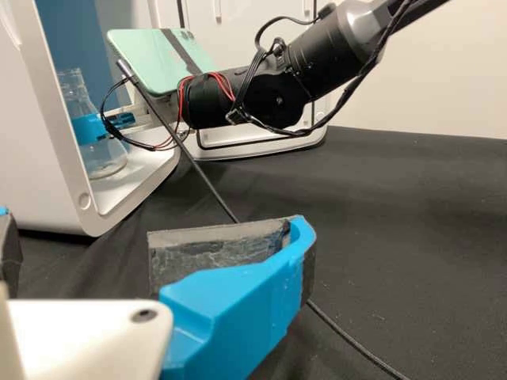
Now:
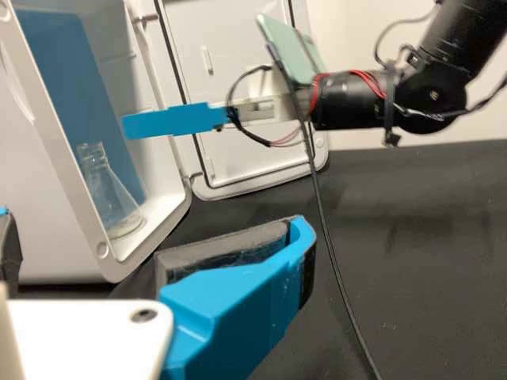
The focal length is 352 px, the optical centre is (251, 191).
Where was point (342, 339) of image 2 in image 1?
[332, 325]
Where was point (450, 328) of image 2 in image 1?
[439, 326]
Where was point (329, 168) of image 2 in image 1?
[324, 143]
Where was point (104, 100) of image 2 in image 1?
[96, 33]
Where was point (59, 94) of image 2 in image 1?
[48, 19]
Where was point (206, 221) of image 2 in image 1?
[194, 182]
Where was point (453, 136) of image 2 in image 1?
[450, 129]
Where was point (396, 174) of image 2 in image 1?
[392, 160]
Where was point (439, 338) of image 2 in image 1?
[427, 335]
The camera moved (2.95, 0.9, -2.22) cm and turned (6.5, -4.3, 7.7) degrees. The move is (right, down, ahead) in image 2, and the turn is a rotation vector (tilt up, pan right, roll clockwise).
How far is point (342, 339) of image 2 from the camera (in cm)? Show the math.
Match in image 1: (332, 325)
Lens distortion: small
Corrected for the turn = (332, 325) rotated by (-6.5, 4.3, -7.7) degrees = (387, 362)
Shift in x = 387 - 342 = 45 px
Pixels from centre = 387 - 251 = 136 px
Depth = (focal length * move right - pixels from centre * move ahead) / shift = (352 * 2.95 - 136 * (-2.22)) / 45 = (1038.4 - (-301.92)) / 45 = 1340.32 / 45 = 29.8 cm
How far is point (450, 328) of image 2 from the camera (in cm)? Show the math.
Match in image 1: (439, 326)
Lens distortion: small
Corrected for the turn = (439, 326) rotated by (-6.5, 4.3, -7.7) degrees = (506, 350)
Shift in x = 506 - 450 = 56 px
Pixels from centre = 506 - 251 = 255 px
Depth = (focal length * move right - pixels from centre * move ahead) / shift = (352 * 2.95 - 255 * (-2.22)) / 56 = (1038.4 - (-566.1)) / 56 = 1604.5 / 56 = 28.7 cm
